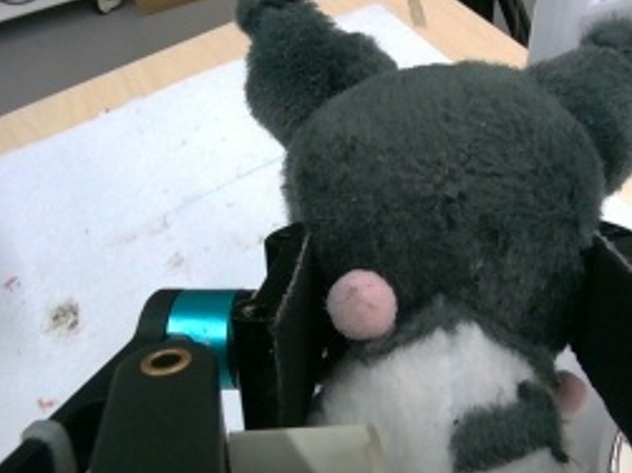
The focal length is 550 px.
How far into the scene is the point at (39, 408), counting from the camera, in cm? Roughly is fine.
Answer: about 32 centimetres
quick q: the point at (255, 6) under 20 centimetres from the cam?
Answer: yes
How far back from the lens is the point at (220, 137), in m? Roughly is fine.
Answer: about 0.43 metres
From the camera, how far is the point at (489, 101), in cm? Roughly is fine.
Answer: about 9 centimetres
